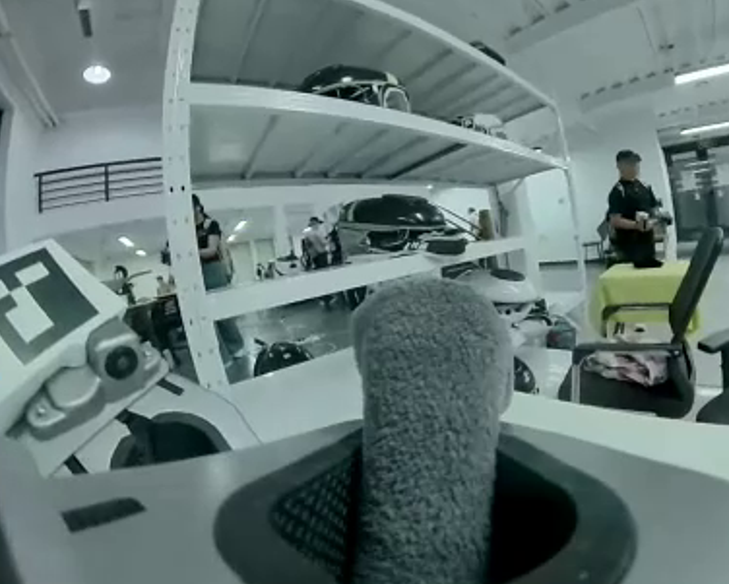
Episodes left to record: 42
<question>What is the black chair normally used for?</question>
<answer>Sitting on</answer>
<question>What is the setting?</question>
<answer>It is a large indoor workspace with metal shelving and people in the background.</answer>
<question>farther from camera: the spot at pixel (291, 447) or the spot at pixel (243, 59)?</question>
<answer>the spot at pixel (243, 59)</answer>
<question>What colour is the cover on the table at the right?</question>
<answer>Yellow-green</answer>
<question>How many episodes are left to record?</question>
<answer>42 episodes</answer>
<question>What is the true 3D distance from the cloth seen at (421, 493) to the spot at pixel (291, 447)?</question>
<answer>roughly 3.9 cm</answer>
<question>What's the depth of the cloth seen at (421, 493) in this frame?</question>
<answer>roughly 6.1 cm</answer>
